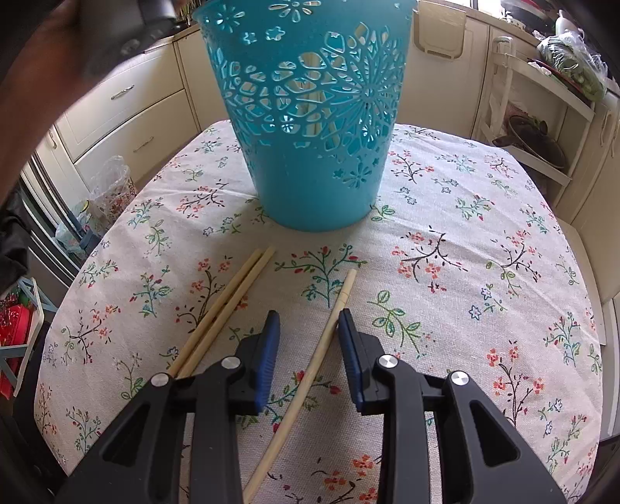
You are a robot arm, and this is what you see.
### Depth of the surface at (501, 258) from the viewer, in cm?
The depth is 14.4 centimetres.

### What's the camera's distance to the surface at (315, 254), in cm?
I'd estimate 16.0 centimetres.

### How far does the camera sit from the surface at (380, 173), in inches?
Roughly 6.2 inches from the viewpoint.

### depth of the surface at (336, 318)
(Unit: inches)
Roughly 5.2 inches.

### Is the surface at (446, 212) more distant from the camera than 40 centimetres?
No.

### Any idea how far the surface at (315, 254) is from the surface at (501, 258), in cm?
~14.8 centimetres

